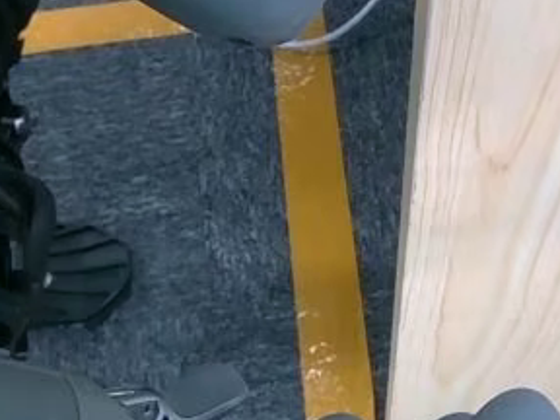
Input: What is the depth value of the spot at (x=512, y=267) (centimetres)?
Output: 34.4 centimetres
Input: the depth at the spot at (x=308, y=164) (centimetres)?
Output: 83.1 centimetres
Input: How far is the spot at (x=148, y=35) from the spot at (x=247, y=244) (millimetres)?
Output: 277 millimetres
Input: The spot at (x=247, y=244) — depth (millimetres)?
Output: 793 millimetres
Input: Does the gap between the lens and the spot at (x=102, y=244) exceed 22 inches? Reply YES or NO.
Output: YES
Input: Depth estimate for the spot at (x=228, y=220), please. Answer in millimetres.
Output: 807 millimetres
